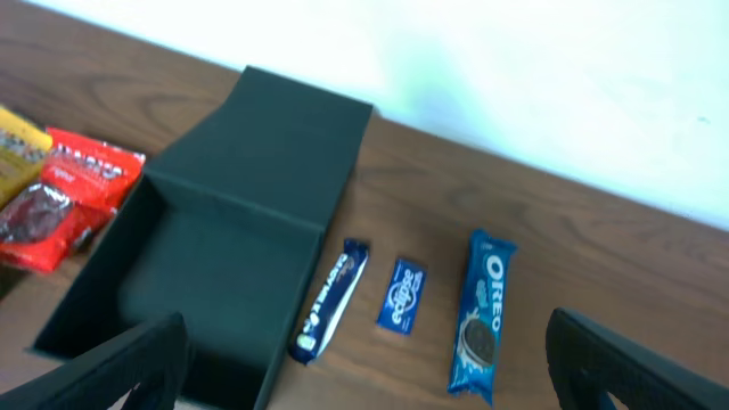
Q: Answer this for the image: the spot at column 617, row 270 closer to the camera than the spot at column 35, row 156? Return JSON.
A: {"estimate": false}
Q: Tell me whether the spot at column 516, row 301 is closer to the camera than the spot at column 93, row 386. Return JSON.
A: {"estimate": false}
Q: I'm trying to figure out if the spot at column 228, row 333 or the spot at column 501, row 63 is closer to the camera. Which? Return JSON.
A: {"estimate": "spot at column 228, row 333"}
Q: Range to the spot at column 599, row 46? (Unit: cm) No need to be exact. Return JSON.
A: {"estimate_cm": 41}
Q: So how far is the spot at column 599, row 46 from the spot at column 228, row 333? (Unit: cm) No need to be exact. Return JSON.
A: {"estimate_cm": 52}
